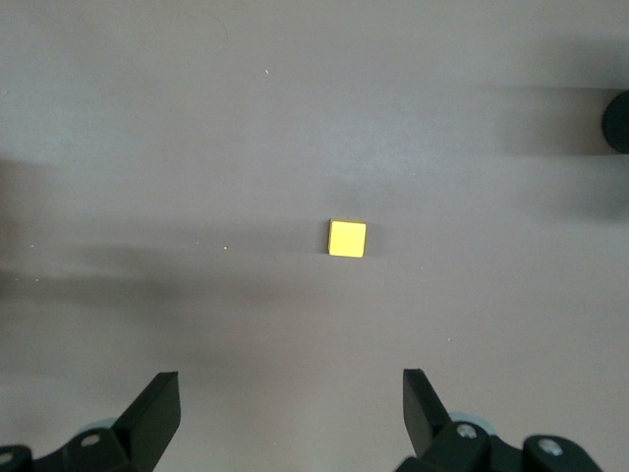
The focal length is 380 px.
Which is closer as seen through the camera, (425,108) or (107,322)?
(425,108)

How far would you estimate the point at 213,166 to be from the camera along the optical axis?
0.59m

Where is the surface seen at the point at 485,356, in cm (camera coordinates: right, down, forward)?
(27.7, 19.6, 62.2)

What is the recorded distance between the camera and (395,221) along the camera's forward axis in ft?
1.95

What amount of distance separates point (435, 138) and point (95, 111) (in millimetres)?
520

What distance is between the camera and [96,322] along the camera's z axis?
62.4cm

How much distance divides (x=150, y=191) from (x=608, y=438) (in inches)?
33.84

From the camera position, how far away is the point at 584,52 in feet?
1.82

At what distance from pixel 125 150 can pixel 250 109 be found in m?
0.20

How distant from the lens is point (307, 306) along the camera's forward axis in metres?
0.61

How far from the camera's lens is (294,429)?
2.119 ft

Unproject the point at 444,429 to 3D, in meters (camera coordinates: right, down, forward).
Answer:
(0.037, 0.056, 0.110)

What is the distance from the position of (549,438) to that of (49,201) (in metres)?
0.70

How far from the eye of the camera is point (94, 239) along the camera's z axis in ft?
1.98

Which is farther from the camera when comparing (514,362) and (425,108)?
(514,362)

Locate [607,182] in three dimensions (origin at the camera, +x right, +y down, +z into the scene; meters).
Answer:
(0.448, -0.085, 0.580)

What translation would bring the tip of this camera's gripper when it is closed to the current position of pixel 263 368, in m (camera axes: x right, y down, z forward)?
(-0.077, 0.157, 0.467)

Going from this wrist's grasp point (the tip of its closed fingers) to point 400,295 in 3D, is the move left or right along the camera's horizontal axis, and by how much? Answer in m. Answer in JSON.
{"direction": "right", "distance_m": 0.145}

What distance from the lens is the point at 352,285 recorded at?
0.61 metres

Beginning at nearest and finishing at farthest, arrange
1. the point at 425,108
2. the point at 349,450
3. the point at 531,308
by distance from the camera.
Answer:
the point at 425,108 → the point at 531,308 → the point at 349,450

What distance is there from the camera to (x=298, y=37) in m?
0.56

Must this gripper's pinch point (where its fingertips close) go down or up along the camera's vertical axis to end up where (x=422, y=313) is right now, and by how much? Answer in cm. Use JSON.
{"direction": "down", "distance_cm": 6.2}

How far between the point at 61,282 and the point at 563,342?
2.714 ft

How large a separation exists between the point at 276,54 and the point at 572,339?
65.1 centimetres

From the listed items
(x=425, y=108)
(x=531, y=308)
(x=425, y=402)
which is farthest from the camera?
(x=531, y=308)

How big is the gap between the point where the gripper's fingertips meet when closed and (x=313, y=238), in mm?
440

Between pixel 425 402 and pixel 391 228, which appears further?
pixel 391 228
